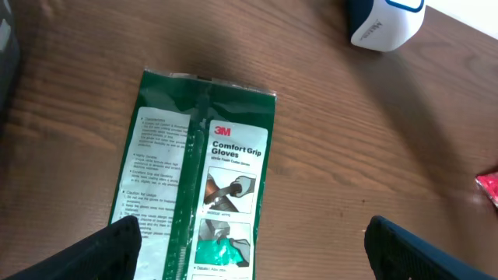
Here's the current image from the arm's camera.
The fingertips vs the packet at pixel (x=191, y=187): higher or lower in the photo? lower
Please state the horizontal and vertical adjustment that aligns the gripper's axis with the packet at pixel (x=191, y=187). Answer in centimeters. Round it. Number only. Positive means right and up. [-5, -7]
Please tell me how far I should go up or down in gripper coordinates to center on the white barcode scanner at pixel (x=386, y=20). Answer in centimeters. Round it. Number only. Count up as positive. 7
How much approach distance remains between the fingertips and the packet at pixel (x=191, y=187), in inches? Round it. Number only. 5
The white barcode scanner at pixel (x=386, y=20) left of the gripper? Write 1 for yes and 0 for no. 0
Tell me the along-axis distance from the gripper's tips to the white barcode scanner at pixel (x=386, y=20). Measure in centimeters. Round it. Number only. 29
